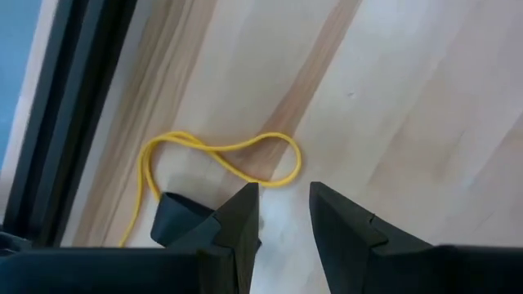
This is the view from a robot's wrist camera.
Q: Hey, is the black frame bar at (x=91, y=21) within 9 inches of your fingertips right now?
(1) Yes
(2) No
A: (1) Yes
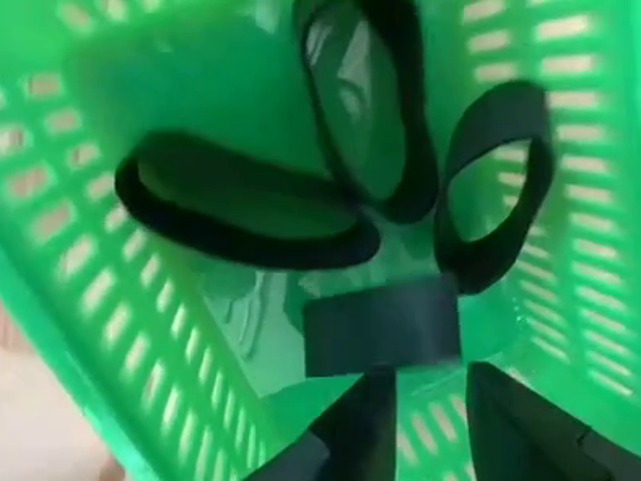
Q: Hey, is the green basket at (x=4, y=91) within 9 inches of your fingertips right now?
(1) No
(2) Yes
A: (2) Yes
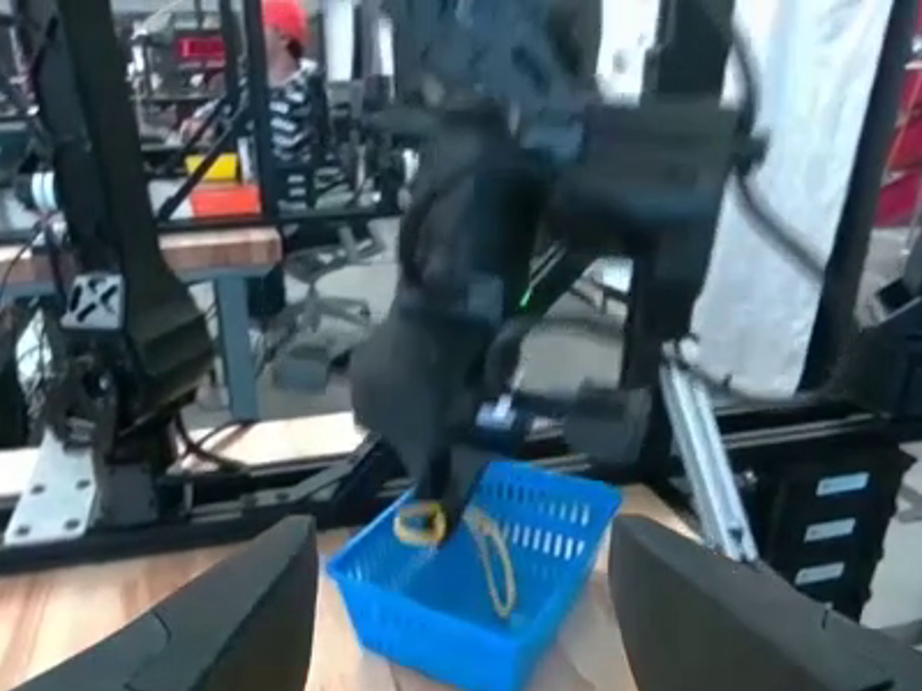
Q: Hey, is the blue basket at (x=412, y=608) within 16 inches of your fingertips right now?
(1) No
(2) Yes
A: (2) Yes
